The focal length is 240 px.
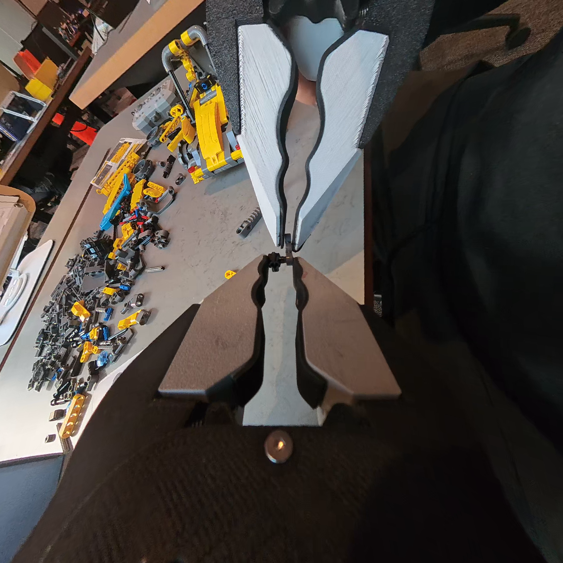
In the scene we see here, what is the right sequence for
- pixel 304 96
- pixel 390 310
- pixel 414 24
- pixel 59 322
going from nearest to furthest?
pixel 414 24 < pixel 304 96 < pixel 390 310 < pixel 59 322

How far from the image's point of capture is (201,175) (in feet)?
0.845

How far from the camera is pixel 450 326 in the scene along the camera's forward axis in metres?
0.198

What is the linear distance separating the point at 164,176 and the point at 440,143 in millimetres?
351

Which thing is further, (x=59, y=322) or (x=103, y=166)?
(x=103, y=166)

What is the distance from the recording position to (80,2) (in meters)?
3.718

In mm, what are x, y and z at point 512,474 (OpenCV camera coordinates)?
(153, 128, 156)

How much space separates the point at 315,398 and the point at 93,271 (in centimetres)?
36.2

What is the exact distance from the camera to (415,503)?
0.139 ft

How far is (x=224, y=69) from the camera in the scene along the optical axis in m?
0.110

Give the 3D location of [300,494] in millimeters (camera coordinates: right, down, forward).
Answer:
(4, 39, 43)

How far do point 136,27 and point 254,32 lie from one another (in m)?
0.653

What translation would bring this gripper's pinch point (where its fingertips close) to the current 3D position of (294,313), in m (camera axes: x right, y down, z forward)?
(0.009, 0.038, 0.016)

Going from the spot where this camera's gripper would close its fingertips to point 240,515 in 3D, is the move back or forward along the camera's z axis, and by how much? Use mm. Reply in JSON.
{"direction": "back", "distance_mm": 111}

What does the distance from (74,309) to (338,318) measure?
1.201 feet

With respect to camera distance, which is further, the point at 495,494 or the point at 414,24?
the point at 414,24

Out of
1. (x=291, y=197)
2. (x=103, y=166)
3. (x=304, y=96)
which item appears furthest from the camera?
(x=103, y=166)

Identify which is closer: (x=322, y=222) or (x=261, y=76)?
(x=261, y=76)

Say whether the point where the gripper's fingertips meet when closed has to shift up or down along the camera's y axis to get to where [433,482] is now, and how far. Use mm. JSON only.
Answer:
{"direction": "down", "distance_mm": 53}

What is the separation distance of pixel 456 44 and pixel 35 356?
5.587 feet

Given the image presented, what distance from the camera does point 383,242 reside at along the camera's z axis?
286mm

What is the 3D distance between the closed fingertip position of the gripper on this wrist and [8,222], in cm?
56.9

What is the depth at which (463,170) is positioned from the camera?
6.74 inches

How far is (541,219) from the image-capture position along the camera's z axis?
108 millimetres

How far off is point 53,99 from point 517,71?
2.215 meters

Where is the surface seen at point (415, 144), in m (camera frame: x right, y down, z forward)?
(0.145, -0.149, 0.256)

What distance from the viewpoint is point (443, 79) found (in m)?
0.271
